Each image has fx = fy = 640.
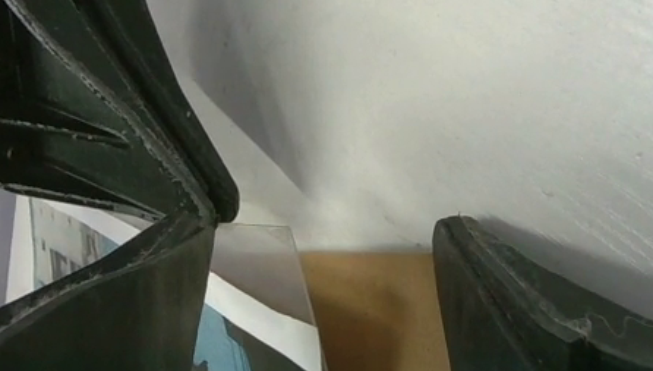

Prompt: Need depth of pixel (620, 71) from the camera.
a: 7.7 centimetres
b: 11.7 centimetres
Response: b

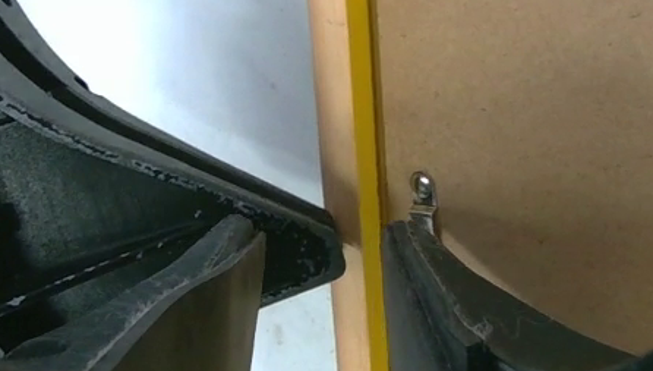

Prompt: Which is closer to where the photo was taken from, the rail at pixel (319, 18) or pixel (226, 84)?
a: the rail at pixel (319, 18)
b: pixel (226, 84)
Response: a

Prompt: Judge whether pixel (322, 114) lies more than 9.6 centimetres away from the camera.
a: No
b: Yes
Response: b

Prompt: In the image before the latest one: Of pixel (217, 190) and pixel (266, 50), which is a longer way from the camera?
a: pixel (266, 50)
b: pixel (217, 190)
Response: a

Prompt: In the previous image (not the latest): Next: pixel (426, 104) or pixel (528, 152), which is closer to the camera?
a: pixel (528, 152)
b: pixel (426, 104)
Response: a

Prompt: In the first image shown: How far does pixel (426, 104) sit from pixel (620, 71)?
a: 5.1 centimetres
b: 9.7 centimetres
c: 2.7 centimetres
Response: a

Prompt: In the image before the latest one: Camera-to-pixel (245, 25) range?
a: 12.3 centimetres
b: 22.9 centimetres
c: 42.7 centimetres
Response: b

